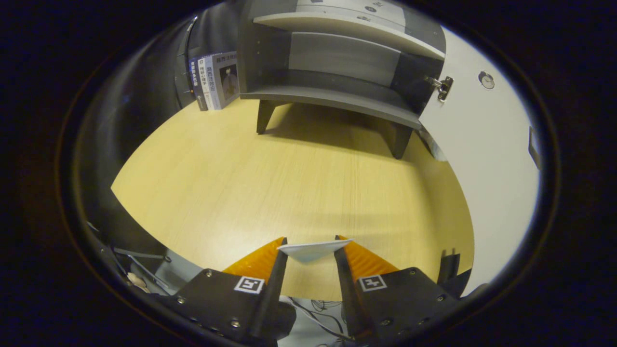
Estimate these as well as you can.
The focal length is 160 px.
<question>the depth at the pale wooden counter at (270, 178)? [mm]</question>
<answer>262</answer>
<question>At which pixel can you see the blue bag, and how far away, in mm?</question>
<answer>Not found</answer>
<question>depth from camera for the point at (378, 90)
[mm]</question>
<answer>319</answer>
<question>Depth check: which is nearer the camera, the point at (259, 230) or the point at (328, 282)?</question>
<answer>point at (328, 282)</answer>
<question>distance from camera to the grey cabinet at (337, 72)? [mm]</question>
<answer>385</answer>
